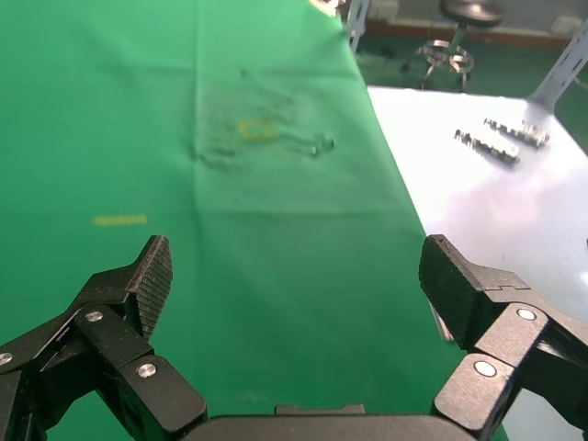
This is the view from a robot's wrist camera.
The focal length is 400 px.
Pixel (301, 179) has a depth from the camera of 48.2 cm.
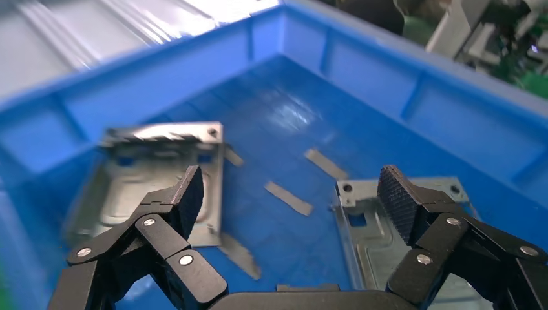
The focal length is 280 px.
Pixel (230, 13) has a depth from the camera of 57.7 cm.
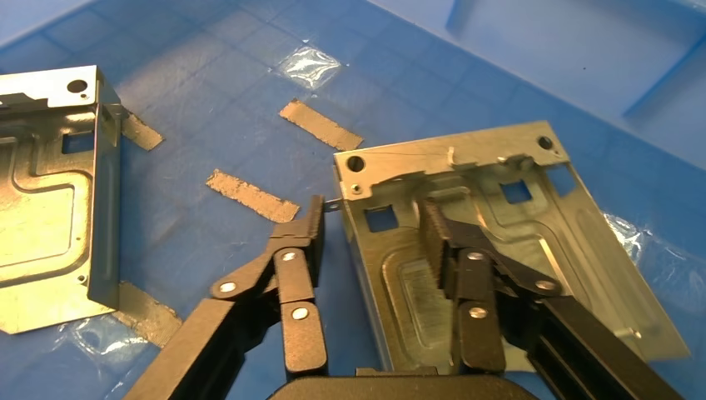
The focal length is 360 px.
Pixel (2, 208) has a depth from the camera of 19.9 cm.
